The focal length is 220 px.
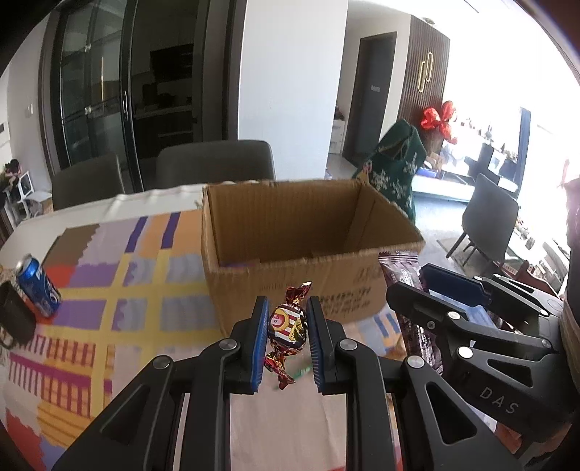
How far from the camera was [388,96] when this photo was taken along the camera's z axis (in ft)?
6.564

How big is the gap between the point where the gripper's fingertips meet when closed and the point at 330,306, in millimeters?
124

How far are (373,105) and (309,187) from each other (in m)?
3.281

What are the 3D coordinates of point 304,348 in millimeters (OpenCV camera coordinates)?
(22, 131, 265)

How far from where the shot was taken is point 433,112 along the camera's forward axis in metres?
1.774

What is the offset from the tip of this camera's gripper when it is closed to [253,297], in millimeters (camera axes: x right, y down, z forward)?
(-29, 9, 58)

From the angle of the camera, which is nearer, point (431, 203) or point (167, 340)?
point (167, 340)

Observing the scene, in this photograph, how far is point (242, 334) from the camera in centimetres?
9.4

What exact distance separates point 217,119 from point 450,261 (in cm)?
213.2

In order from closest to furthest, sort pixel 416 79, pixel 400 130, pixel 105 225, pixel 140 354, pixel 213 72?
pixel 140 354 < pixel 400 130 < pixel 105 225 < pixel 213 72 < pixel 416 79

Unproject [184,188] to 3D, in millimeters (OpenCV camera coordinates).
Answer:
(-294, -164, 574)

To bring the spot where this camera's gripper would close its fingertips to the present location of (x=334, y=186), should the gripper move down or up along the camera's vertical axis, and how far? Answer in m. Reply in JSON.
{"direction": "up", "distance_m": 0.121}

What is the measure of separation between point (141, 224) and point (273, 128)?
1.055 meters

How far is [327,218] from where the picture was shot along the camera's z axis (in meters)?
0.340

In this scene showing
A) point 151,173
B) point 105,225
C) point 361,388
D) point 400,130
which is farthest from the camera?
point 151,173

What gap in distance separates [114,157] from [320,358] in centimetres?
87.4

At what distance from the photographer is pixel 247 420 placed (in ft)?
0.616

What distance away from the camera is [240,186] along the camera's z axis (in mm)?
268

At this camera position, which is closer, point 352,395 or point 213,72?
point 352,395

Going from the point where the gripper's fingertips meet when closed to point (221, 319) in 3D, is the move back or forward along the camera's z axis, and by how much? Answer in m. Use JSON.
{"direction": "forward", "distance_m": 0.073}

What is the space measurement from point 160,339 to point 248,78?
1.290 meters

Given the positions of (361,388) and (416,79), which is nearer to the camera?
(361,388)

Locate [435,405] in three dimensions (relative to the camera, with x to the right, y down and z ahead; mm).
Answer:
(51, 55, 48)

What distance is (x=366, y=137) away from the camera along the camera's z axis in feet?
9.662

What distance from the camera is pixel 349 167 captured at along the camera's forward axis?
3.050 metres

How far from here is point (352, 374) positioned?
6.7 cm

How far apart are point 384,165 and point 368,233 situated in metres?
0.138
